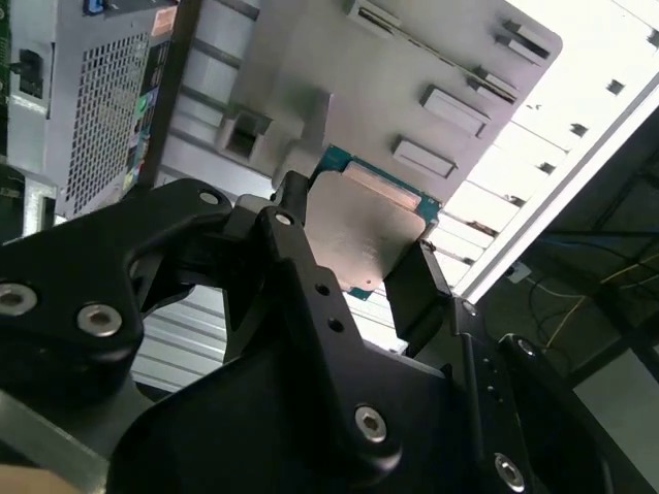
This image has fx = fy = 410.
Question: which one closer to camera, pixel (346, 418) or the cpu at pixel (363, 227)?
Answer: Pixel (346, 418)

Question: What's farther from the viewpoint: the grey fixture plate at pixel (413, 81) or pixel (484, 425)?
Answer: The grey fixture plate at pixel (413, 81)

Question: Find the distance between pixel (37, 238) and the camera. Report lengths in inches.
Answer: About 2.7 inches

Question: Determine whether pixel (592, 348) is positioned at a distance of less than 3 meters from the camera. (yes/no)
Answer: Yes

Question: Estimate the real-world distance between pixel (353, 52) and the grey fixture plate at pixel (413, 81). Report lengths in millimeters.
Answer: About 53 millimeters

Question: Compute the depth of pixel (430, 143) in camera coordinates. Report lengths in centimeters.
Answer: About 35.4 centimeters

